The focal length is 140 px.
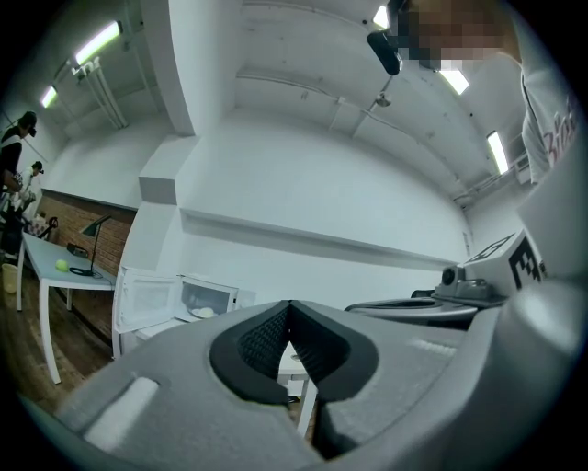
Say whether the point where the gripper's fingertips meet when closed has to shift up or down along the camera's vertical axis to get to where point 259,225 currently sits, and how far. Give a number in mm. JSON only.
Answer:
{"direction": "up", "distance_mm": 117}

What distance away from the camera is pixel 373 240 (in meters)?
1.20

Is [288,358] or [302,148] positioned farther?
[302,148]

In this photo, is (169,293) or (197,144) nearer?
(169,293)

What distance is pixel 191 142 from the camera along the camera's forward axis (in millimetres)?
938

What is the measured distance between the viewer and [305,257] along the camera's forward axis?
46.48 inches

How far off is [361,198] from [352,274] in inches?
31.08

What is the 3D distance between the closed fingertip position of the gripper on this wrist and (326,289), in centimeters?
113.7

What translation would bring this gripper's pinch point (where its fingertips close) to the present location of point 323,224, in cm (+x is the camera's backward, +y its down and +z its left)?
(-103.0, -12.7, -25.5)

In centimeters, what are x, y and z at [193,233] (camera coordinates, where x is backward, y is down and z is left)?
(-104.7, -0.4, 85.4)

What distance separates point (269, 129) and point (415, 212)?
2204mm

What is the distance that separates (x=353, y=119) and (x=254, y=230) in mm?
1989

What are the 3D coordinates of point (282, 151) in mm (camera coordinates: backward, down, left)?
(-1333, -869, 105)

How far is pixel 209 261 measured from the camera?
3.313 feet

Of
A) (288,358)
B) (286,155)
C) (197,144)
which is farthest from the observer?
(286,155)

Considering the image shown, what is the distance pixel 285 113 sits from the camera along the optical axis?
62.70 inches

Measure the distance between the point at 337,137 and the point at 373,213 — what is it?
3.941 feet

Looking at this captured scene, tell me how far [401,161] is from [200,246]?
10.351ft

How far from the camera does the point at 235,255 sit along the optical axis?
1.07 m

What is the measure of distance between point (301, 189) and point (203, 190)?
0.85m

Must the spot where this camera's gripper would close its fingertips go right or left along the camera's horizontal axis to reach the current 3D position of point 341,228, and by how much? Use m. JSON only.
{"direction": "right", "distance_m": 0.416}

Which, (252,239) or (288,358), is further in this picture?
(252,239)

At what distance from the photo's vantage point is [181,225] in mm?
986

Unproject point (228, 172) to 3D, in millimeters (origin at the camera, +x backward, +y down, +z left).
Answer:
(-1120, -550, 575)

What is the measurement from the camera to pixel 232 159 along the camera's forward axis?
3.856 ft

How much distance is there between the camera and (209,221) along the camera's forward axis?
1111mm

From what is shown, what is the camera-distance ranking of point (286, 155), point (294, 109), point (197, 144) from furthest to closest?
1. point (294, 109)
2. point (286, 155)
3. point (197, 144)
